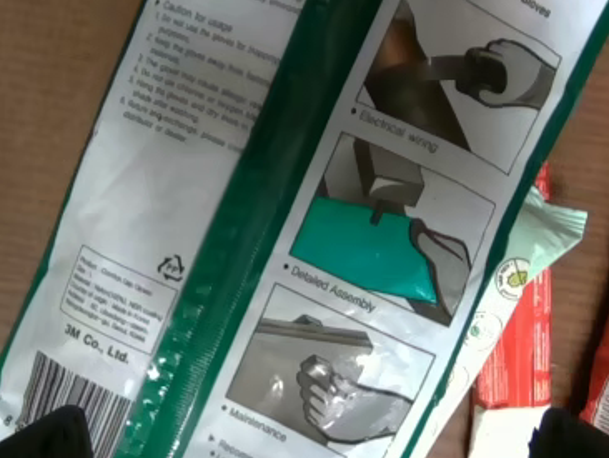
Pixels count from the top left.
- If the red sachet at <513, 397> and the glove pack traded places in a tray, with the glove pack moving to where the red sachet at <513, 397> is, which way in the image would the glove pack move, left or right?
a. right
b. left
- a. right
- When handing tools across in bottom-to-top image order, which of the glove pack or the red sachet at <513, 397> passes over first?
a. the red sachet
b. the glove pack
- a. the red sachet
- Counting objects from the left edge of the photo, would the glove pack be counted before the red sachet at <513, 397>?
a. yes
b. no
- a. yes
